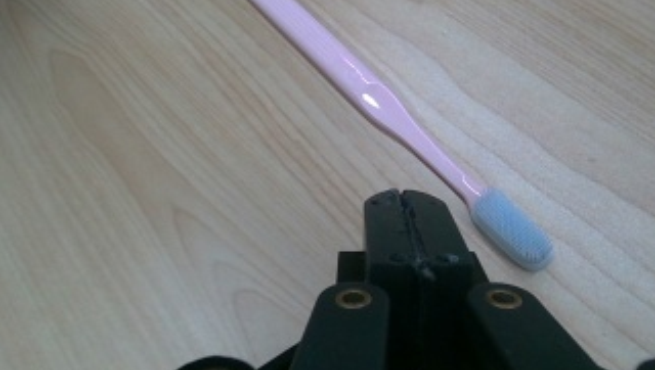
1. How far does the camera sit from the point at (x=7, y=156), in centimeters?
Its depth is about 23.7 centimeters.
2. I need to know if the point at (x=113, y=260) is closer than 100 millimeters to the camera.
no
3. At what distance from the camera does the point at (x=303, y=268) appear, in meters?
About 0.161 meters from the camera.
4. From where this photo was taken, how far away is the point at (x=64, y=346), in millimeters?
Estimated at 191 millimeters.
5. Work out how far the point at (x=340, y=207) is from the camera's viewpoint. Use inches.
It's roughly 6.4 inches from the lens.
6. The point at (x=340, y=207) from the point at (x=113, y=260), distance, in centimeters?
My estimate is 10.3 centimeters.
